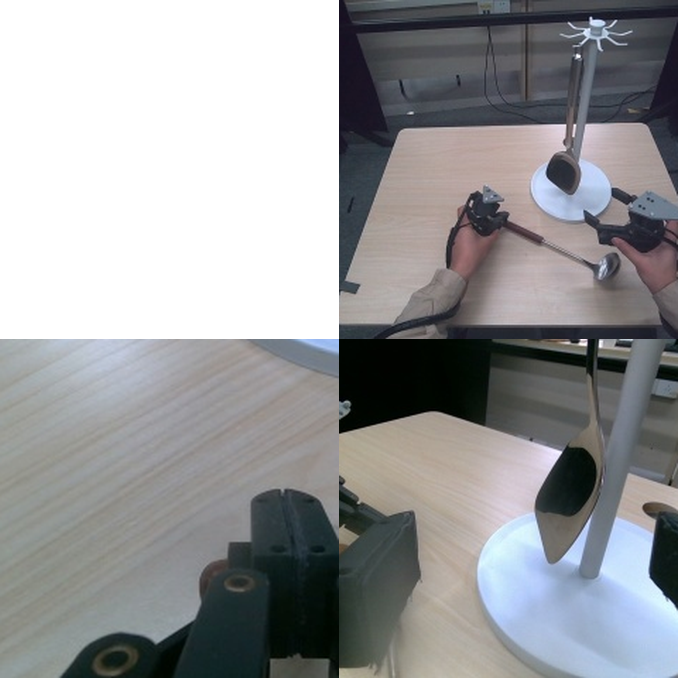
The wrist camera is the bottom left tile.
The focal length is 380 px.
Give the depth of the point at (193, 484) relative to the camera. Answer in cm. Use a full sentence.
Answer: From the viewpoint of this photo, the point at (193, 484) is 15 cm away.
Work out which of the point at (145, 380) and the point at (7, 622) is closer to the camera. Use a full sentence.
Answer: From the camera's viewpoint, the closer of the point at (145, 380) and the point at (7, 622) is the point at (7, 622).
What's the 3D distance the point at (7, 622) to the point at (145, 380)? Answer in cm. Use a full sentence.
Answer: A straight line from the point at (7, 622) to the point at (145, 380) would be 11 cm long.
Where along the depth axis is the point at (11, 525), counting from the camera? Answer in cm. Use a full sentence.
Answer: The estimated depth of the point at (11, 525) from the camera is 15 cm.
